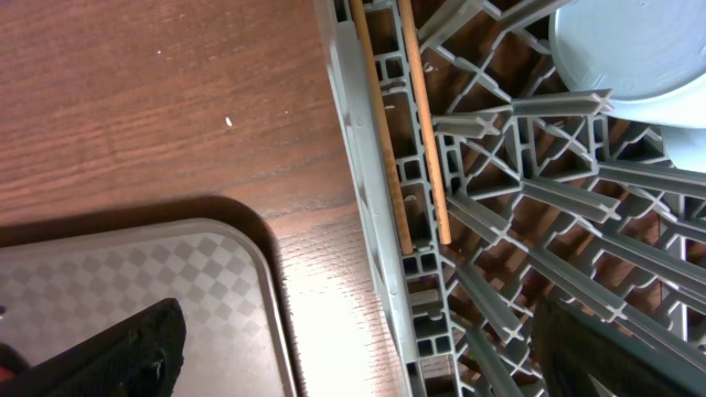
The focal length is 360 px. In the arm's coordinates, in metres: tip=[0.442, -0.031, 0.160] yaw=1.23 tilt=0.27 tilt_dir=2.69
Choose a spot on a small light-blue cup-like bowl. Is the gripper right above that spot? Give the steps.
Small light-blue cup-like bowl: at (651, 55)
Where the gripper would land: (343, 206)
Gap right in the picture ≈ 0.131 m
Gap up in the picture ≈ 0.086 m
Picture right, in the arm's axes = (cos(yaw), sin(yaw)) = (cos(1.23), sin(1.23)) = (0.334, 0.942)
Picture up, in the arm's axes = (-sin(yaw), cos(yaw)) = (-0.942, 0.334)
Move = gap right · picture right + gap up · picture up = 0.131 · (0.334, 0.942) + 0.086 · (-0.942, 0.334) = (-0.037, 0.152) m
New position = tip + move = (0.442, -0.031) + (-0.037, 0.152) = (0.405, 0.121) m
Length of the move = √((-0.037)² + 0.152²) = 0.156 m
Lined up (within 0.02 m)? 0.156 ≥ 0.02, so no
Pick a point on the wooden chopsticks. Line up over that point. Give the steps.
Wooden chopsticks: at (427, 129)
Where the gripper would land: (343, 206)
Gap right in the picture ≈ 0.051 m
Gap up in the picture ≈ 0.055 m
Picture right, in the arm's axes = (cos(yaw), sin(yaw)) = (cos(1.23), sin(1.23)) = (0.334, 0.942)
Picture up, in the arm's axes = (-sin(yaw), cos(yaw)) = (-0.942, 0.334)
Move = gap right · picture right + gap up · picture up = 0.051 · (0.334, 0.942) + 0.055 · (-0.942, 0.334) = (-0.035, 0.066) m
New position = tip + move = (0.442, -0.031) + (-0.035, 0.066) = (0.407, 0.035) m
Length of the move = √((-0.035)² + 0.066²) = 0.075 m
Lined up before the move (within 0.02 m)? 0.075 ≥ 0.02, so no
